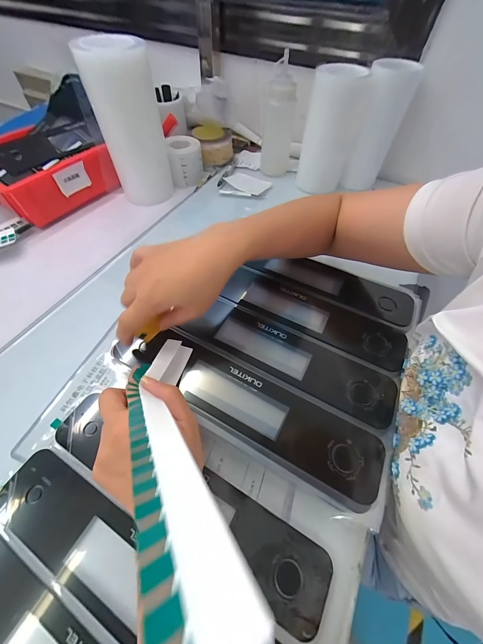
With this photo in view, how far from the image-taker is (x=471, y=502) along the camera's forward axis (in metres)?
0.15

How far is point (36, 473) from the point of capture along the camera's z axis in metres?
0.26

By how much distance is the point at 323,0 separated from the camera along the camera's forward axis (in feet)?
1.45

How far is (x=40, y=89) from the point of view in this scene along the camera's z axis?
0.88 meters

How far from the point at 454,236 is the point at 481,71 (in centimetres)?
49.4

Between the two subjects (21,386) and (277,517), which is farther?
(21,386)

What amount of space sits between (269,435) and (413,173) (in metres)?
0.69

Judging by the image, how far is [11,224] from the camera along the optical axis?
0.47 meters

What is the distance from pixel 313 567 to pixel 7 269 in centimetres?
61.1

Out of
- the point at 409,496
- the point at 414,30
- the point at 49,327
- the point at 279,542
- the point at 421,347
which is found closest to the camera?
the point at 409,496

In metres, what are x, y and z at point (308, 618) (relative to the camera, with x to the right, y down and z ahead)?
(0.056, 0.250, 0.206)

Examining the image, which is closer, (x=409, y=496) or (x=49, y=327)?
(x=409, y=496)

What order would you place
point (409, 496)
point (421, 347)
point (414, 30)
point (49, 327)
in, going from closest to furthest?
point (409, 496) → point (421, 347) → point (49, 327) → point (414, 30)

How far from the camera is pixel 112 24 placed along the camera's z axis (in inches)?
27.16

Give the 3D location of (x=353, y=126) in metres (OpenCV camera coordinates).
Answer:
(0.218, -0.378, 0.473)

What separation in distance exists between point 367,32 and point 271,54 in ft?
0.65

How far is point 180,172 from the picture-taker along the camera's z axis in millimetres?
570

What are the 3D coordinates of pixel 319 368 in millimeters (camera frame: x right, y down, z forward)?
(94, 56, 293)

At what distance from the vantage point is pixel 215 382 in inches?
11.18

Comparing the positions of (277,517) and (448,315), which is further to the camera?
(277,517)

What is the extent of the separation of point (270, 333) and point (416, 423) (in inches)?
6.77

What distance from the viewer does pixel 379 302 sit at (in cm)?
34.6

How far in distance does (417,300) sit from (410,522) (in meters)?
0.28
